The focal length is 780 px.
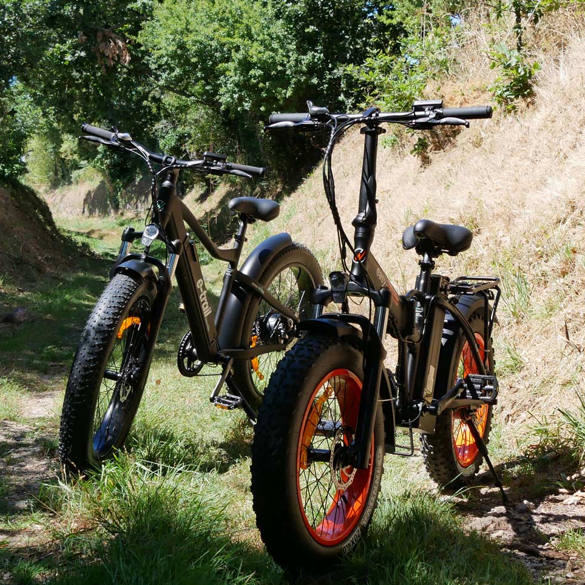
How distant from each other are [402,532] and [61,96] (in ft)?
81.0

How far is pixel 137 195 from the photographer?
33694mm

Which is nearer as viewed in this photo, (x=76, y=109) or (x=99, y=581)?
(x=99, y=581)

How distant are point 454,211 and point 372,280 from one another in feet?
18.0

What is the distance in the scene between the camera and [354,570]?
311 centimetres

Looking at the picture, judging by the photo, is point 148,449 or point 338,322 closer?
point 338,322

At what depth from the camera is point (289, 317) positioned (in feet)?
17.2

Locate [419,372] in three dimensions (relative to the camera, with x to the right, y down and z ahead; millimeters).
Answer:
(625, 392, 3807)

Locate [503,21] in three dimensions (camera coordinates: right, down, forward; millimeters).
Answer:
(3102, -3962, 11554)

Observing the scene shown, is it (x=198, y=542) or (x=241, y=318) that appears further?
(x=241, y=318)

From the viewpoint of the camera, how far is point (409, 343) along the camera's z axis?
3.80 meters

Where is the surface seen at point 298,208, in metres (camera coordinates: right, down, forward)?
(0.14, -1.91, 18.02)

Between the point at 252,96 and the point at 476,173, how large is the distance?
41.4 feet

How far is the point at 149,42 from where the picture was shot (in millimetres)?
23931

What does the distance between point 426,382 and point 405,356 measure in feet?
0.53

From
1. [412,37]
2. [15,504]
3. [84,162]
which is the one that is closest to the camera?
[15,504]

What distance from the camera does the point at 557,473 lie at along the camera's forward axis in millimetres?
4519

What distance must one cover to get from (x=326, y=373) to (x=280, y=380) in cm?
21

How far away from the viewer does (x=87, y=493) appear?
12.1 ft

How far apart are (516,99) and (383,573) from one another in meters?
8.19

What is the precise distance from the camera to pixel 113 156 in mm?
29679

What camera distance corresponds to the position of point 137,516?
3.38 m

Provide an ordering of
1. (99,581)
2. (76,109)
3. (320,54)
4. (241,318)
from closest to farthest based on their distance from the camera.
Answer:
1. (99,581)
2. (241,318)
3. (320,54)
4. (76,109)
